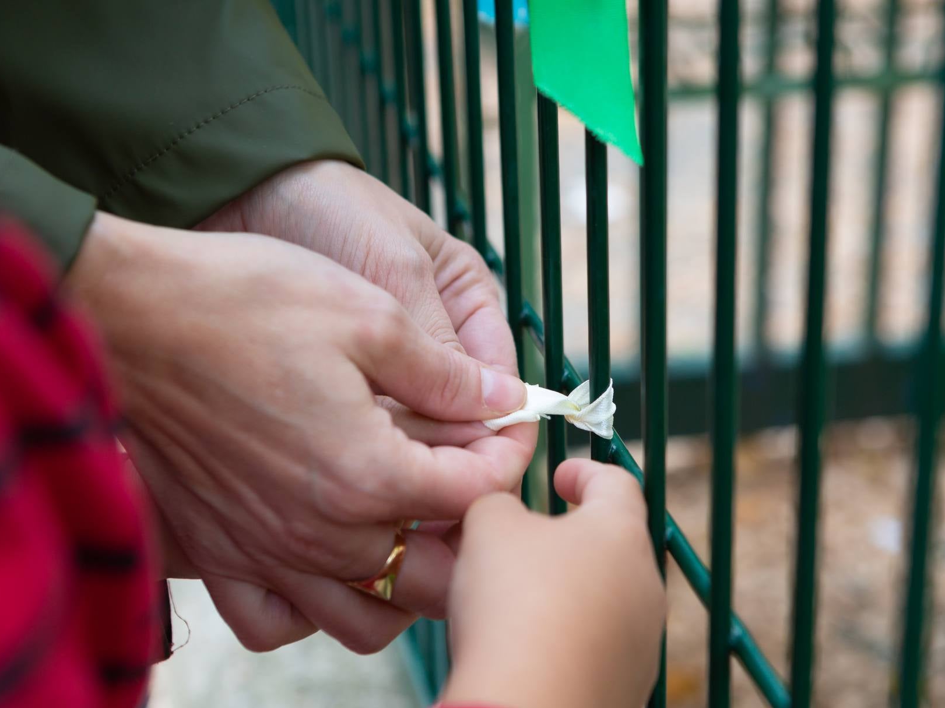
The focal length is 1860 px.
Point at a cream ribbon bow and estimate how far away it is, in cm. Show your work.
Location: (565, 408)
Edges: (485, 421), (617, 407)
Size in pixels = √((617 - 485)² + (421 - 407)²) = 133 px
Real size ≈ 3.2 cm
Distance from the camera = focal length · real size / size in pixels = 1860 · 3.2 / 133 = 44.8 cm
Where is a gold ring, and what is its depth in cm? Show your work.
Location: (389, 568)
Edges: (371, 594), (415, 520)
Size in pixels = √((415 - 371)² + (594 - 520)²) = 86 px
Real size ≈ 2.1 cm
Distance from the camera = focal length · real size / size in pixels = 1860 · 2.1 / 86 = 45.4 cm
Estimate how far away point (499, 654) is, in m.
0.349
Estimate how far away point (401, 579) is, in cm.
44.8
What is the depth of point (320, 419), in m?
0.412
